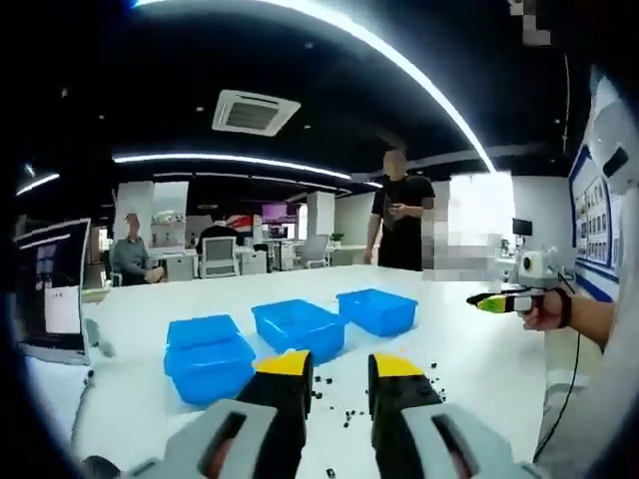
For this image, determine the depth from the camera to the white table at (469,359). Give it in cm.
26.6
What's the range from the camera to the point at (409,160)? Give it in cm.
392.3
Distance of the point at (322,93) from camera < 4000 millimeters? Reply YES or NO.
YES
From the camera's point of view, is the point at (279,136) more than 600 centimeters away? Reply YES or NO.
NO
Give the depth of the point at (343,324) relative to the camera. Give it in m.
0.344
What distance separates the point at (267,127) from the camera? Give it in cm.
227.1
